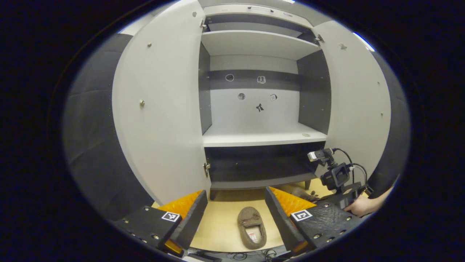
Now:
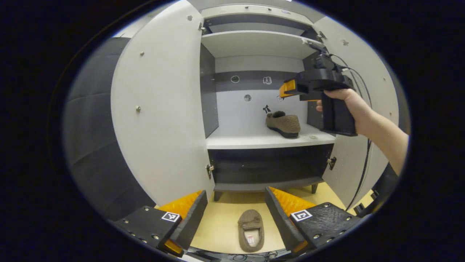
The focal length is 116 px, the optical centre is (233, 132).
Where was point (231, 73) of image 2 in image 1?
[226, 71]
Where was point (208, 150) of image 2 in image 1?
[205, 148]
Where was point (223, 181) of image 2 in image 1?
[219, 179]
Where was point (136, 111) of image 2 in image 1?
[140, 105]
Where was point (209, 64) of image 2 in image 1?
[205, 61]
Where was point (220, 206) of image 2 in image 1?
[217, 204]
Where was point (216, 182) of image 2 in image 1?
[212, 180]
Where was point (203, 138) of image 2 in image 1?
[200, 135]
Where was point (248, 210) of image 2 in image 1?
[246, 207]
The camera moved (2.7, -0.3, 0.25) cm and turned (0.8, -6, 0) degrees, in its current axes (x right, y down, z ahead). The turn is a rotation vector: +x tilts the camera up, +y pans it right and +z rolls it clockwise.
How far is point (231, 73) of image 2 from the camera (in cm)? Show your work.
Match in image 1: (226, 71)
Lens distortion: too large to triangulate
Estimated depth ≈ 48.6 cm
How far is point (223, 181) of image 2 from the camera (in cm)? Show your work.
Match in image 1: (219, 179)
Lens distortion: too large to triangulate
Estimated depth ≈ 41.4 cm
